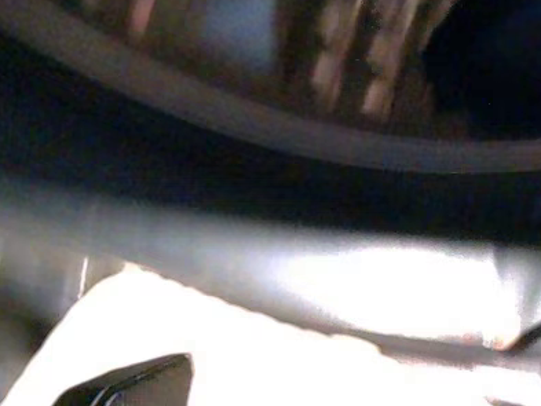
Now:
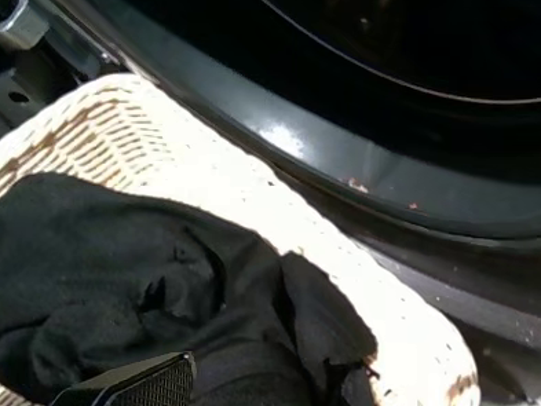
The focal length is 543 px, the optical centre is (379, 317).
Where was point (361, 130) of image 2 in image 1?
[487, 241]
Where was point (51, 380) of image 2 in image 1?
out of view
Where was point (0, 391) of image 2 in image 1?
out of view
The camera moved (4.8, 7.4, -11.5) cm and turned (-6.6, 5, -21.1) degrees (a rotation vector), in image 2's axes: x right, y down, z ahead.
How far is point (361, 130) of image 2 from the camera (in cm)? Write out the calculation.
In image 1: (487, 241)
Lens distortion: small
Corrected for the turn = (487, 241) rotated by (6.6, -5, 21.1) degrees = (472, 215)
Disparity in x = 472 - 361 = 111 px
Pixels from centre = 472 - 379 = 93 px
Depth = (focal length · move right - pixels from centre · move ahead) / disparity = (543 · 4.8 - 93 · (-11.5)) / 111 = (2606.4 - (-1069.5)) / 111 = 3675.9 / 111 = 33.1 cm
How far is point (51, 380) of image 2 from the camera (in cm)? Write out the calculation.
In image 1: out of view, so can't triangulate
Depth by eye ≈ 25.0 cm
